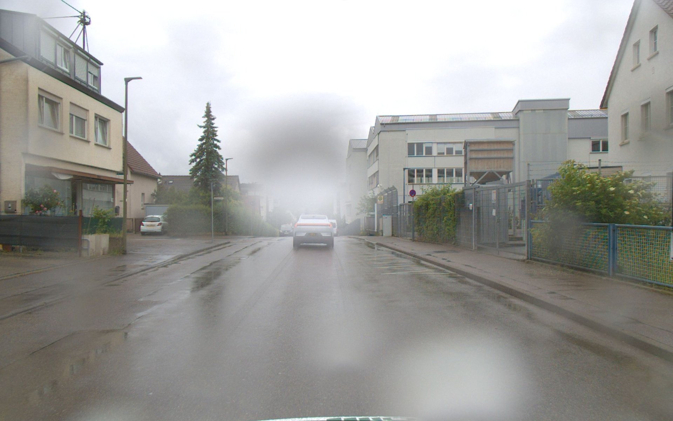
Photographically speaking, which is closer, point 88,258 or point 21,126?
point 88,258

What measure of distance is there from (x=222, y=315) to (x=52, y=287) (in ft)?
18.5

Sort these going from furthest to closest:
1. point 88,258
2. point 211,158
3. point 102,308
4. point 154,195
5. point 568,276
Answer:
1. point 154,195
2. point 211,158
3. point 88,258
4. point 568,276
5. point 102,308

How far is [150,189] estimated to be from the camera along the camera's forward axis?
55051 mm

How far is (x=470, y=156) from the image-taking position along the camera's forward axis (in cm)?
2918

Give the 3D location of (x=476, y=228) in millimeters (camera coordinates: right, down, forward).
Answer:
(5048, 762, 21206)

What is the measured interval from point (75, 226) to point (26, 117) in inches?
197

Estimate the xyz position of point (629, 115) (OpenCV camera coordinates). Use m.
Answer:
(14.34, -4.35, 28.28)

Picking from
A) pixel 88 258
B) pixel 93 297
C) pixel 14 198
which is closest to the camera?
pixel 93 297

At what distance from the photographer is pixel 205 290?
11450 mm

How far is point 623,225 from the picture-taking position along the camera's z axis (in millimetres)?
12832

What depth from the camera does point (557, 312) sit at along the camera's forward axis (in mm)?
8850

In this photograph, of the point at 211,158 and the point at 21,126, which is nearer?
the point at 21,126

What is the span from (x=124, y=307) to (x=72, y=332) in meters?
1.81

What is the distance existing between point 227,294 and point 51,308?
9.94 feet

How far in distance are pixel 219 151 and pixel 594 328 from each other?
45.5 metres

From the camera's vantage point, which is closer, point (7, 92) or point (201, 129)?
point (7, 92)

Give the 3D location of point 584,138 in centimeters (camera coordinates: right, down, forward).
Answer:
(2971, -804, 6948)

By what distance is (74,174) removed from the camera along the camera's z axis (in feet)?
74.7

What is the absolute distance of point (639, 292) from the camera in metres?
9.88

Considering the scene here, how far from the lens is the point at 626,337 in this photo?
22.6 ft

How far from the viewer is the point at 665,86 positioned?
77.5 ft

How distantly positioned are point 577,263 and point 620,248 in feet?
6.14
